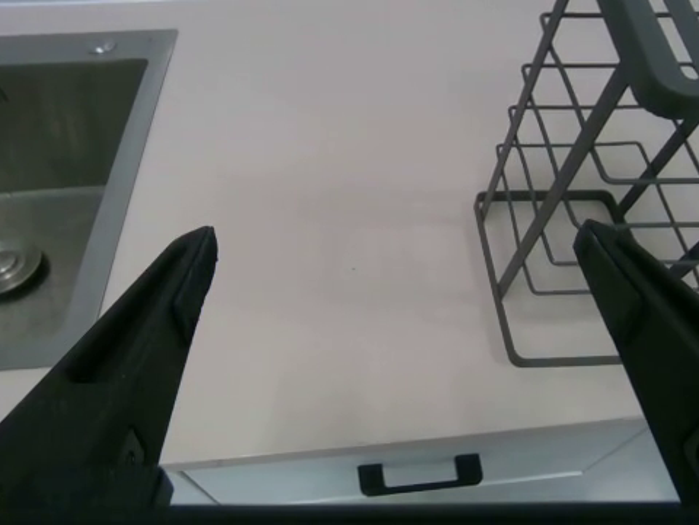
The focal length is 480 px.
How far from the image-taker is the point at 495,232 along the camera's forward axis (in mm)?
391

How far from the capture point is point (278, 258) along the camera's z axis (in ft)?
1.236

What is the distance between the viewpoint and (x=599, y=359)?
32.1cm

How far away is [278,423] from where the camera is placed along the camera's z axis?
0.997 ft

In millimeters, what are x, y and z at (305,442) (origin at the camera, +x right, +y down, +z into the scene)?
(-27, 113, 297)

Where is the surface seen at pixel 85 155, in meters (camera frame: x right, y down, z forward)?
(-0.344, -0.139, 0.630)

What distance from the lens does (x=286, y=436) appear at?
0.299m

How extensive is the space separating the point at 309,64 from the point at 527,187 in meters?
0.278

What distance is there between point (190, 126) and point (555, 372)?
0.391 metres

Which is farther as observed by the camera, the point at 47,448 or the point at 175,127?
the point at 175,127

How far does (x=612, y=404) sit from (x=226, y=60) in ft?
1.647

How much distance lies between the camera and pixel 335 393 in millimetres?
315

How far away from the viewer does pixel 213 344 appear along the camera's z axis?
33.4 cm

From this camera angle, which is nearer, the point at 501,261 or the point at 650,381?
the point at 650,381

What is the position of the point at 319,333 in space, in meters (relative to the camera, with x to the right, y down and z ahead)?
(-0.021, 0.050, 0.340)

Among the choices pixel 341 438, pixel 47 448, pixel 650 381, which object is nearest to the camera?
pixel 47 448

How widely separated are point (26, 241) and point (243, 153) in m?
0.373

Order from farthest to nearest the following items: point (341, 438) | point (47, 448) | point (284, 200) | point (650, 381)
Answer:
point (284, 200) → point (341, 438) → point (650, 381) → point (47, 448)

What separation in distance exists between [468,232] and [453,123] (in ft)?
0.470

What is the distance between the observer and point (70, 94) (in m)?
0.568

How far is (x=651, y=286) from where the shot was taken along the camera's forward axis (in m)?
0.101

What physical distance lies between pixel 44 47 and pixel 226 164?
308mm

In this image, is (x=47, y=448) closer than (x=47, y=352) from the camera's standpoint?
Yes
